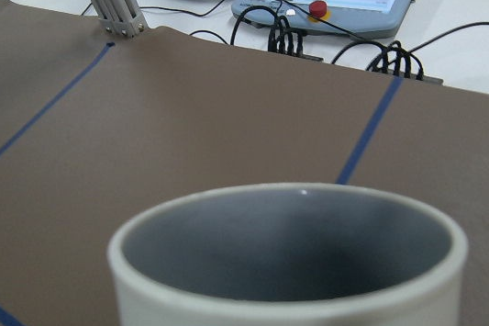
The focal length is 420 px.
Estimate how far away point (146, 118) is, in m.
0.505
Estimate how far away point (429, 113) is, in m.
0.421
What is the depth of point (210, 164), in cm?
43.8
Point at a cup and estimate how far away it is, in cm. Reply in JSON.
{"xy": [266, 288], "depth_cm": 14.7}
